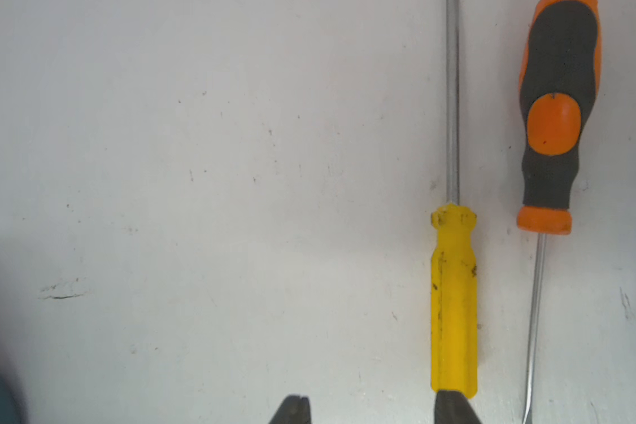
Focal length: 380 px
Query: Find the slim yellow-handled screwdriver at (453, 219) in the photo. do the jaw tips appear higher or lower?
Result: lower
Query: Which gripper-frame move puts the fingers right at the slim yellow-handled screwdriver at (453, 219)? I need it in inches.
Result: right: 1.4, then up: 0.5, then forward: 2.6
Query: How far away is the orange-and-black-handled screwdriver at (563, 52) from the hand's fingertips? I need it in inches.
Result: 4.8
